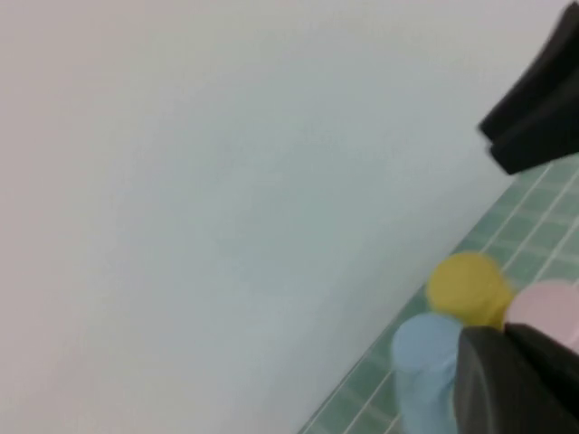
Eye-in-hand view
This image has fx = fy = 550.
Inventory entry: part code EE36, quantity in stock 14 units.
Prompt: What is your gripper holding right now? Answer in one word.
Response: Nothing

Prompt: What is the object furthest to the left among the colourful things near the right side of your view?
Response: It looks like a light blue cup.

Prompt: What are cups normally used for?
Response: They are normally used for holding drinks.

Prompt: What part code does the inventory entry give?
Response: The part code in the entry is EE36.

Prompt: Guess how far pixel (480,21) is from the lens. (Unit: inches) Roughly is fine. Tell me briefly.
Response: Around 24 inches.

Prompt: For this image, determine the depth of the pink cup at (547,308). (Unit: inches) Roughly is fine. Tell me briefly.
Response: Somewhere near 15 inches.

